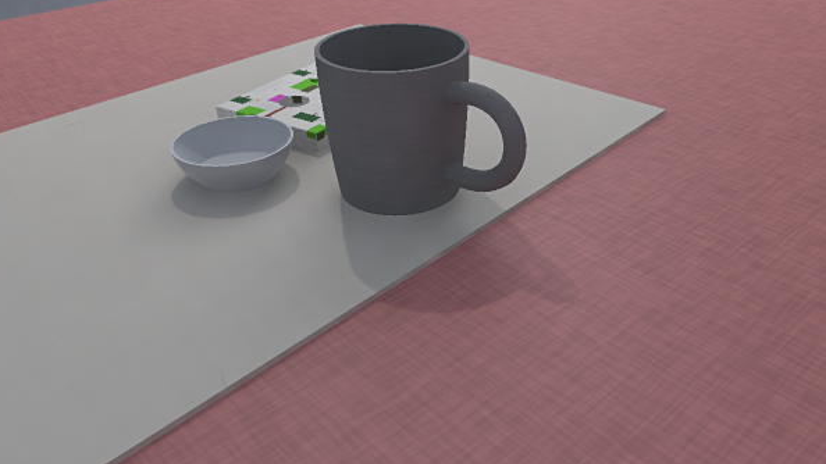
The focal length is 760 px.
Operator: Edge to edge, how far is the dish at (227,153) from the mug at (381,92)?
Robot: Approx. 2.3 centimeters.
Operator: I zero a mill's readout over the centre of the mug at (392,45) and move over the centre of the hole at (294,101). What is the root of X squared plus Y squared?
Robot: Approx. 10.7 centimeters.
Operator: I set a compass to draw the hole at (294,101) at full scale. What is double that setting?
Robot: Approx. 1.8 centimeters.
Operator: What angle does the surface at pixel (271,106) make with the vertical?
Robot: Approx. 89°.
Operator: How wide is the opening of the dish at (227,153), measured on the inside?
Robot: Approx. 5.7 centimeters.
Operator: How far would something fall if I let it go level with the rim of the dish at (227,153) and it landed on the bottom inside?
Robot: Approx. 1.6 centimeters.
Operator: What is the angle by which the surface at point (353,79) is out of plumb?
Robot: Approx. 1°.
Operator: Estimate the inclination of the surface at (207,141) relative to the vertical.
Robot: Approx. 28°.
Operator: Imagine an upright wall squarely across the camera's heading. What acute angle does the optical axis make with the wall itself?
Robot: Approx. 58°.
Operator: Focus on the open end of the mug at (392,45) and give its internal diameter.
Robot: Approx. 6.6 centimeters.
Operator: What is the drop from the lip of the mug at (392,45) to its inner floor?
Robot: Approx. 6.9 centimeters.
